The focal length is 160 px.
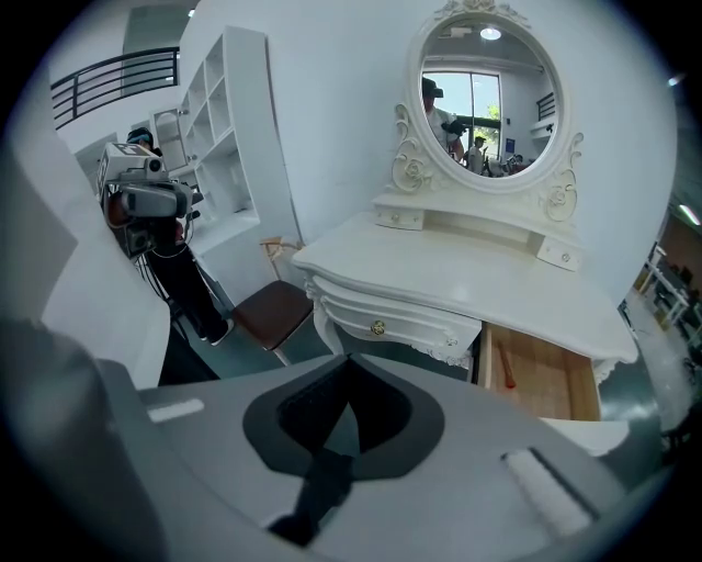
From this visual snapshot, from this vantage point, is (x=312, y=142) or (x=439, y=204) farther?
(x=312, y=142)

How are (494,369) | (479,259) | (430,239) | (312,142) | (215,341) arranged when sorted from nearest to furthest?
1. (494,369)
2. (479,259)
3. (430,239)
4. (312,142)
5. (215,341)

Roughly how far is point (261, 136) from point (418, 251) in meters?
0.989

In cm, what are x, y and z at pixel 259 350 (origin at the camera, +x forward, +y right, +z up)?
(105.3, -67.0, -51.3)

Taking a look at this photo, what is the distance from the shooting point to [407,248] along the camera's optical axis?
0.447 meters

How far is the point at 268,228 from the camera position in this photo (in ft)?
2.865

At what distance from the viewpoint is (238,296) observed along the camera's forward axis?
2.626ft

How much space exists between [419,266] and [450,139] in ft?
1.578

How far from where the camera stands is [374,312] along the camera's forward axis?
362 mm

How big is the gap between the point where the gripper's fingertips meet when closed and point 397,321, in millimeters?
267

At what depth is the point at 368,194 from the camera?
726mm

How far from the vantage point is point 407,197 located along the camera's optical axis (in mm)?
550

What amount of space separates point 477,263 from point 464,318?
0.575 ft

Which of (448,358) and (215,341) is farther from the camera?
(215,341)

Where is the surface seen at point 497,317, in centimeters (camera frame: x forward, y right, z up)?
(24.8, 27.1, -7.1)

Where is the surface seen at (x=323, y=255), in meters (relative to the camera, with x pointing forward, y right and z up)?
(0.457, -0.082, 0.068)

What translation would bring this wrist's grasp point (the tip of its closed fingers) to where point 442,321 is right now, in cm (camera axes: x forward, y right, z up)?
(19.3, 18.5, -2.9)

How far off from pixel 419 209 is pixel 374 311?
0.361m

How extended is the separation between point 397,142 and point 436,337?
2.109 feet

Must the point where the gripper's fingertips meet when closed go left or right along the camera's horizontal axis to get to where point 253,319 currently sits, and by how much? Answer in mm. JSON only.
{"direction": "left", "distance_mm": 475}

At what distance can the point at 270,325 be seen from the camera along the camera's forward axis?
707 mm

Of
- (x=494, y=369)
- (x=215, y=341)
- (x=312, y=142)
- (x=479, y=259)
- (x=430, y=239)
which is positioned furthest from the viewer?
(x=215, y=341)

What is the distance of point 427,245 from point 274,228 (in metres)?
0.845

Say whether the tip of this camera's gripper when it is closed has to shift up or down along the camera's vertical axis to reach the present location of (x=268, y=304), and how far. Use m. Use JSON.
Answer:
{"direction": "down", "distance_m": 0.079}

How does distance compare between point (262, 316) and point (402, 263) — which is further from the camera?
point (262, 316)

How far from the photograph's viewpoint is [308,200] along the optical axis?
90.9 centimetres

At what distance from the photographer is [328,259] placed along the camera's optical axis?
438 millimetres
